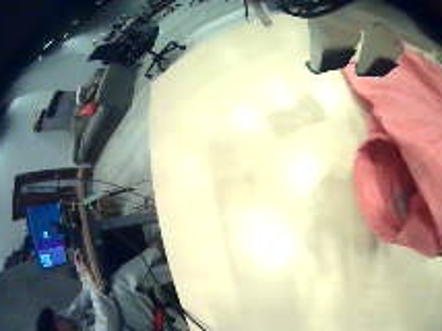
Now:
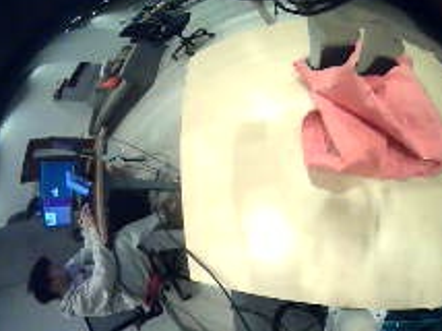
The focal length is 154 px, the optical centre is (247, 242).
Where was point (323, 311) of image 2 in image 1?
out of view
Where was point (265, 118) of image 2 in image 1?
[250, 174]
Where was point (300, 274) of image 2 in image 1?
out of view
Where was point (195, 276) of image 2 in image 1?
out of view
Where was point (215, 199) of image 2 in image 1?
[205, 272]
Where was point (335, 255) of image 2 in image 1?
out of view
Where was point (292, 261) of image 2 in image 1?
out of view
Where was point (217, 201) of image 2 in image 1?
[208, 274]
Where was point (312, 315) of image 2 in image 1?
out of view
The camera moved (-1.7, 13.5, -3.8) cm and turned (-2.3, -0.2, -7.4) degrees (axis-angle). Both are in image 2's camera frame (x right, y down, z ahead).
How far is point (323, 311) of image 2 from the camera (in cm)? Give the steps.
Match in image 1: out of view, so can't triangulate
Estimated depth ~ 43.7 cm
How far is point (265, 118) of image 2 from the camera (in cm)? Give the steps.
Match in image 1: (250, 174)
Lens distortion: too large to triangulate
Estimated depth ~ 25.5 cm
